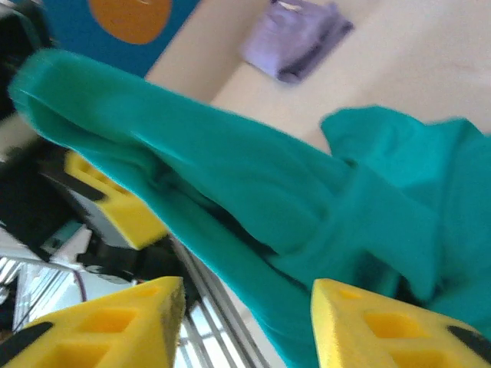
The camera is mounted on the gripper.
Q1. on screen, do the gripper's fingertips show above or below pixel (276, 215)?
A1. below

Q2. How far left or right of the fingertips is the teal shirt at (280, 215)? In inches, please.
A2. right 0.5 in

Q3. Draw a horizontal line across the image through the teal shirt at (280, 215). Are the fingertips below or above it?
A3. below

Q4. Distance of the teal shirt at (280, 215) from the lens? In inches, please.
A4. 4.8 in

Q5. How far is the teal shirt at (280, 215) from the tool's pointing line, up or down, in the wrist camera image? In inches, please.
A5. up 0.3 in

